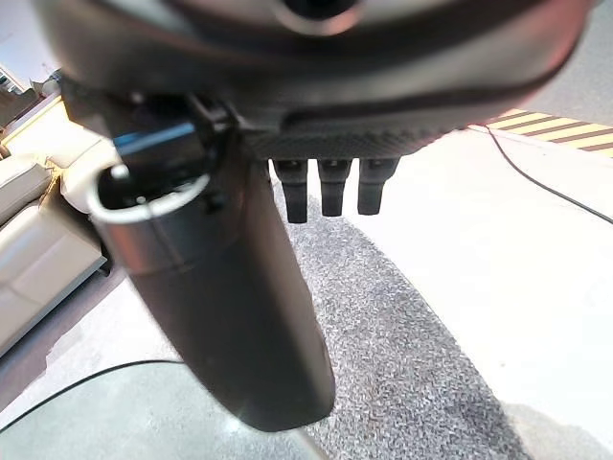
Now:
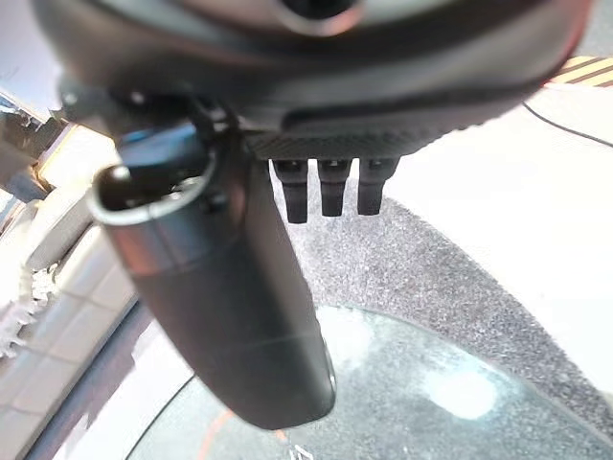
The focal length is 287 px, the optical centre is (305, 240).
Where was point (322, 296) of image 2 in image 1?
hidden
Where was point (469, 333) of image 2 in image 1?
[417, 398]
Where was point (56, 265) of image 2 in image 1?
out of view
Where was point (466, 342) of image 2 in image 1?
[412, 408]
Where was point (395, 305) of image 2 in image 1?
[341, 348]
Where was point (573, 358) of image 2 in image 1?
[529, 449]
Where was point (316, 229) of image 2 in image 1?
hidden
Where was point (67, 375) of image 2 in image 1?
out of view
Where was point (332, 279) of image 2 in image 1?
hidden
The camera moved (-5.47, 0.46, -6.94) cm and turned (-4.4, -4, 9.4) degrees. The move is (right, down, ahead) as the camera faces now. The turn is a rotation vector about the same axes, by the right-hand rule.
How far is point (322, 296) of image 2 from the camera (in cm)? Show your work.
Same point in image 1: hidden, so can't triangulate
Depth ≈ 69.0 cm
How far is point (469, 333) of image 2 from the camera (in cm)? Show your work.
Same point in image 1: (417, 398)
Lens distortion: small
Without the rotation = (417, 398) rotated by (4.4, 4, -9.4) degrees = (459, 353)
Parallax in y = 353 - 333 = 20 px
Pixels from centre = 353 - 240 = 113 px
Depth = (focal length * move down - pixels from centre * move ahead) / parallax = (287 * 0.46 - 113 * (-6.94)) / 20 = (132.02 - (-784.22)) / 20 = 916.24 / 20 = 45.8 cm
